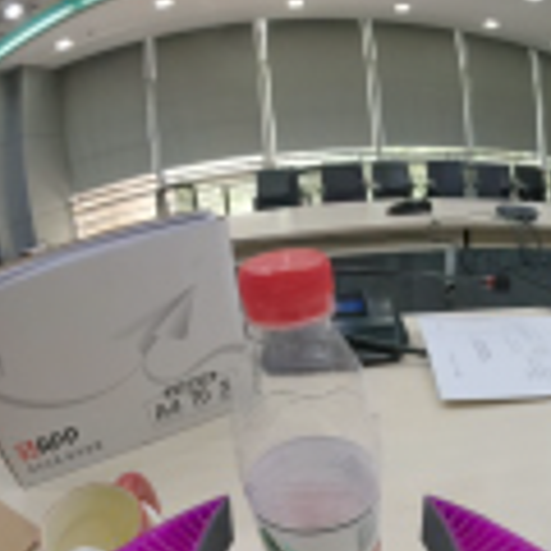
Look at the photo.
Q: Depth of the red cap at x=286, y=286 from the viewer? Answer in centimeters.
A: I'd estimate 12.2 centimeters.
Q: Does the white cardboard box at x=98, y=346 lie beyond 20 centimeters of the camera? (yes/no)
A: Yes
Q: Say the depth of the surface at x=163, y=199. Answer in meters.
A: The camera is 4.730 meters from the surface at x=163, y=199.
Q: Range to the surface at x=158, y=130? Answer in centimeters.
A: It's roughly 470.8 centimeters from the lens.
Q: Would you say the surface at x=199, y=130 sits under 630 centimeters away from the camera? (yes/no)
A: Yes
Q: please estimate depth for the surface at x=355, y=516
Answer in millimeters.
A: About 136 millimeters.
